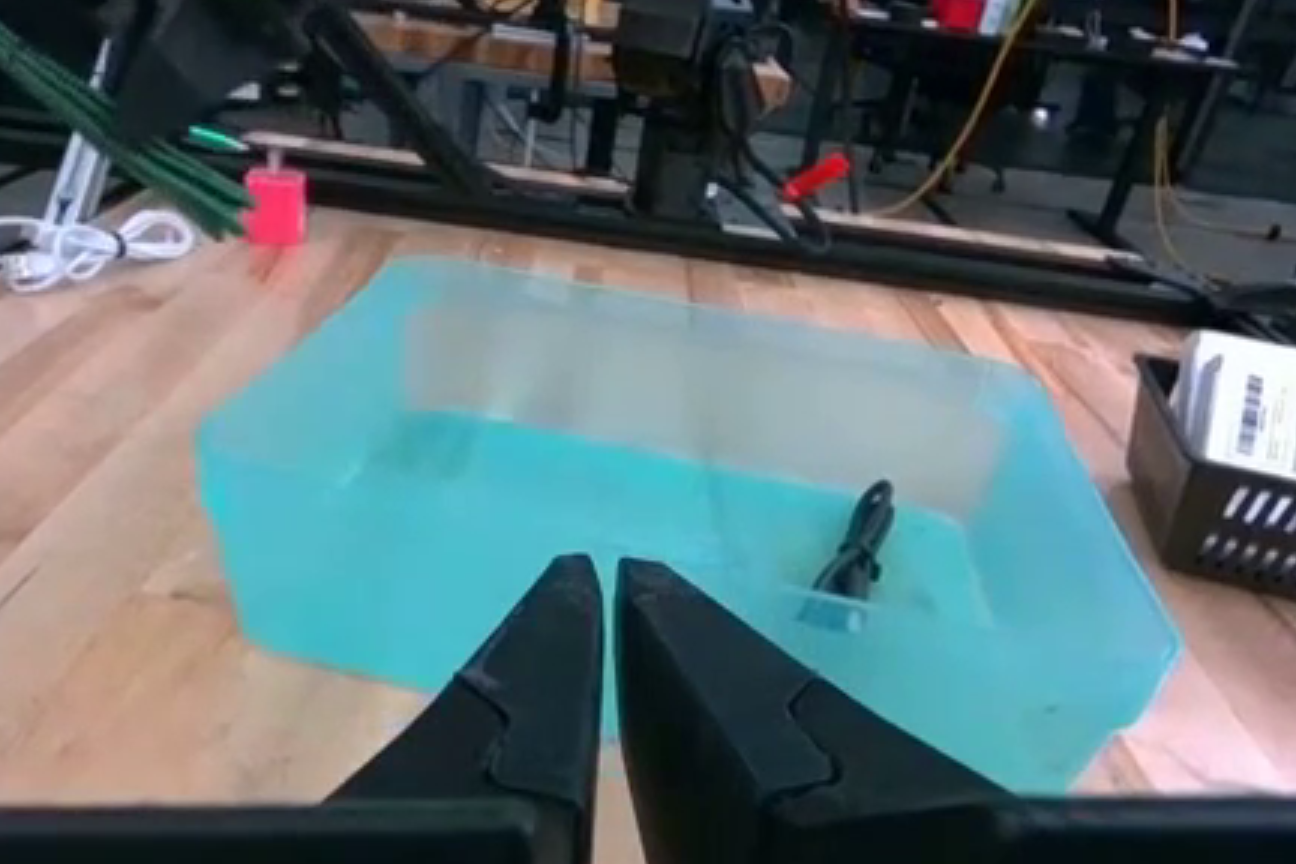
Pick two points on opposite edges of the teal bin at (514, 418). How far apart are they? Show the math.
Real span ≈ 25.0 cm
Edge pixels: (203, 433), (1159, 605)
Span in pixels = √((1159 − 203)² + (605 − 433)²) = 971 px
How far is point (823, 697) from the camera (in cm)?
7.3
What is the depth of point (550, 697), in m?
0.073
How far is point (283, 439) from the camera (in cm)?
32.1
